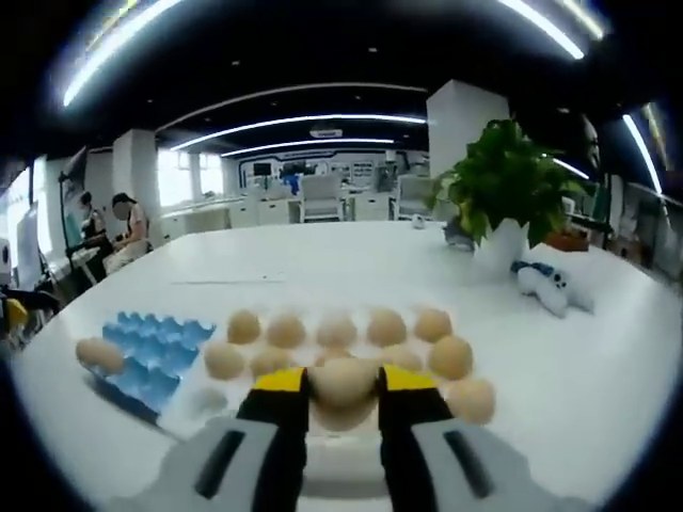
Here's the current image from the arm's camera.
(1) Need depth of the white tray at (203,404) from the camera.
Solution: 13.3 centimetres
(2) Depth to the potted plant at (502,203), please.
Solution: 34.4 centimetres
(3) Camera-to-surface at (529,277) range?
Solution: 32.7 centimetres
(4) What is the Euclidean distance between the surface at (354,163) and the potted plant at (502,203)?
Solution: 622.0 centimetres
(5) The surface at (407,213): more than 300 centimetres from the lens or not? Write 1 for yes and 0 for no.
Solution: 0
